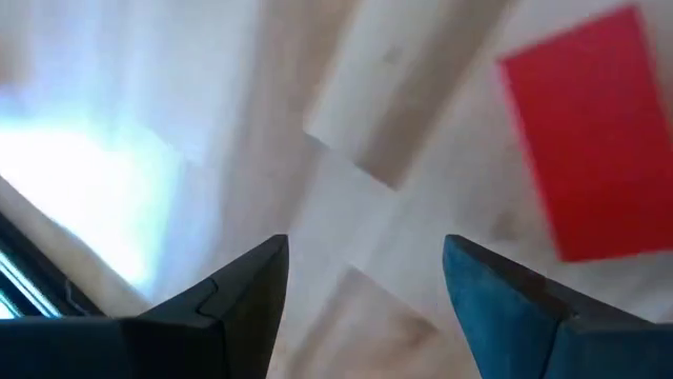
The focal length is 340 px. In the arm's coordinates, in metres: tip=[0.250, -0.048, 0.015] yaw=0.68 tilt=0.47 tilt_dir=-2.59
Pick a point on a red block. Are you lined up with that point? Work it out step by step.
Red block: pixel (580, 78)
Going straight down, the gripper lands at: (397, 222)
Offset right in the image ≈ 0.051 m
Offset up in the image ≈ 0.054 m
Image right, in the arm's axes = (cos(yaw), sin(yaw)) = (cos(0.68), sin(0.68)) = (0.778, 0.629)
Image up, in the arm's axes = (-sin(yaw), cos(yaw)) = (-0.629, 0.778)
Move = offset right × image right + offset up × image up = 0.051 × (0.778, 0.629) + 0.054 × (-0.629, 0.778) = (0.006, 0.074) m
New position = tip + move = (0.250, -0.048) + (0.006, 0.074) = (0.256, 0.026) m
Length of the move = √(0.006² + 0.074²) = 0.074 m
Lined up (within 0.02 m)? 0.074 ≥ 0.02, so no
